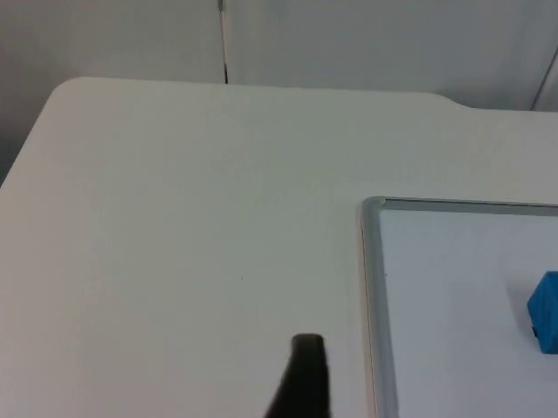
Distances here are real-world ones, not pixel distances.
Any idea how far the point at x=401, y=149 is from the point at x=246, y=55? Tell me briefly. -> About 223 mm apart.
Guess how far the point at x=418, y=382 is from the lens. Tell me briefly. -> I'd say 427 mm.
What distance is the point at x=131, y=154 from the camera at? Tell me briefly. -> 600 mm from the camera.
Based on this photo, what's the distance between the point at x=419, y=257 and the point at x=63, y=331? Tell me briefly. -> ~318 mm
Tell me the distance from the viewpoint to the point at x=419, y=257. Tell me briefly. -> It's about 514 mm away.
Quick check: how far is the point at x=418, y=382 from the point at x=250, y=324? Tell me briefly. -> Best guess: 142 mm.
